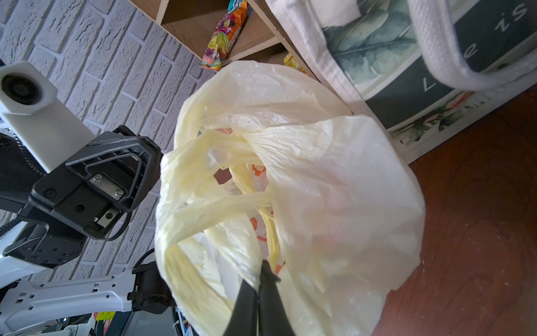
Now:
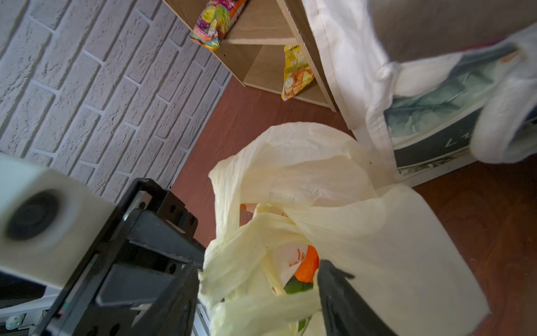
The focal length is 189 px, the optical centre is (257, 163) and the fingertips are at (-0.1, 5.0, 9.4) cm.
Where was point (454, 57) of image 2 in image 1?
out of view
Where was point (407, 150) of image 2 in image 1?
[381, 100]
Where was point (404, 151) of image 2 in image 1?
[380, 102]
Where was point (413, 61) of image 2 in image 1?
out of view
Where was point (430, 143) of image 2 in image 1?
[402, 86]
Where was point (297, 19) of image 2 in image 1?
[271, 17]
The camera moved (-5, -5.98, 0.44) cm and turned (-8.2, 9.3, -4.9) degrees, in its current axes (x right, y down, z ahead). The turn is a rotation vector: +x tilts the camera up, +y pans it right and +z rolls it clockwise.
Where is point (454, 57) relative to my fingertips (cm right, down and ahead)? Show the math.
Same point in image 1: out of view, so can't triangulate
Depth by eye ≈ 8.4 cm
Right of the camera ≈ 8.8 cm
Down from the camera ≈ -4.4 cm
From the fingertips = (right, down, depth) − fingertips = (8.8, -4.4, 8.4) − (-0.1, 5.0, 9.4) = (8.9, -9.4, -1.0) cm
Between the fingers? no
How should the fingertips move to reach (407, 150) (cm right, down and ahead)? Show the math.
Same point in image 1: (381, 100)
Lens distortion: small
Without the rotation = (381, 100) rotated by (8.2, -9.3, 4.9) degrees = (352, 85)
Shift in y = 85 − 150 = -65 px
Pixels from centre = 85 − 163 = -78 px
Depth = (focal length × move down − pixels from centre × move ahead) ÷ shift = (189 × (-5.98) − (-78) × 0.44) ÷ (-65) = (-1130.22 − (-34.32)) ÷ (-65) = -1095.9 ÷ (-65) = 16.9 cm
Right of the camera = (x − centre x) × depth ÷ focal length = (407 − 257) × 16.9 ÷ 189 = 13.4 cm
Down from the camera = (y − centre y) × depth ÷ focal length = (150 − 163) × 16.9 ÷ 189 = -1.2 cm
From the fingertips = (right, down, depth) − fingertips = (13.4, -1.2, 16.9) − (-0.1, 5.0, 9.4) = (13.5, -6.2, 7.5) cm
Between the fingers? no
